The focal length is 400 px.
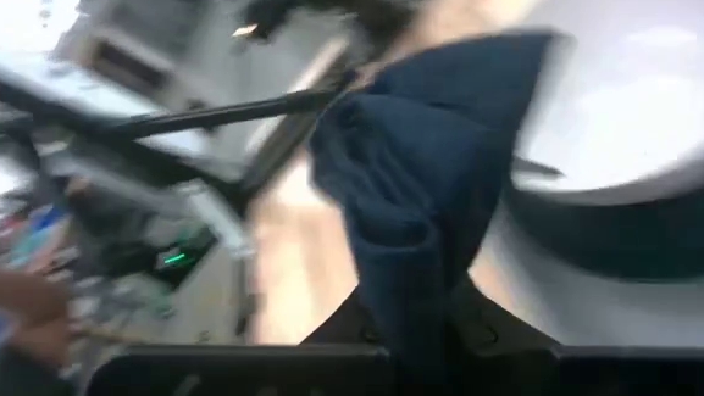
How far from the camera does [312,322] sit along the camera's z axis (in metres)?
0.422

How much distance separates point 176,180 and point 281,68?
293.7 cm

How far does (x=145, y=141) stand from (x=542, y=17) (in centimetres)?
53.9

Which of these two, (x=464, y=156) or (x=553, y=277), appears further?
(x=553, y=277)

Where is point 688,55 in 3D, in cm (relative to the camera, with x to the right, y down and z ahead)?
(19.0, -8.0, 21.4)

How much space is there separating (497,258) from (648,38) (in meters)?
0.159

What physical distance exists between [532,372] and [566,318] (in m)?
0.213

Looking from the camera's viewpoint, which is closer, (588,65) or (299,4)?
(588,65)

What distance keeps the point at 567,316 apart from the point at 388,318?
0.658 feet

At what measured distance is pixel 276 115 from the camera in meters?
0.593

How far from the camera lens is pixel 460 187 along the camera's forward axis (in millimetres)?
68

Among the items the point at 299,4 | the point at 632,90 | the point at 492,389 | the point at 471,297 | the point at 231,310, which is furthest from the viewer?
the point at 231,310

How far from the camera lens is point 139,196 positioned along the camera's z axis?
0.614m

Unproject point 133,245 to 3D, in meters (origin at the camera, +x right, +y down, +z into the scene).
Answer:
(-0.403, 0.088, 0.745)

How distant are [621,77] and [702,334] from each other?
0.501 feet

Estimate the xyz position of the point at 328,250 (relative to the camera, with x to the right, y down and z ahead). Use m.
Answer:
(-0.026, 0.059, 0.452)

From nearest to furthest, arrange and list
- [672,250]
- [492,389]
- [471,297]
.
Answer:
[492,389]
[471,297]
[672,250]

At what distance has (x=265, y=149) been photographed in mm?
699

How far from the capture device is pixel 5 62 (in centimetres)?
52.3

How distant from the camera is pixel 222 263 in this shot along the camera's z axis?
0.681 meters

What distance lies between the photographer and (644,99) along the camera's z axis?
23.3 cm

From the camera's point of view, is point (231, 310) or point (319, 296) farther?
point (231, 310)

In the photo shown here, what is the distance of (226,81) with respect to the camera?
3.808 metres
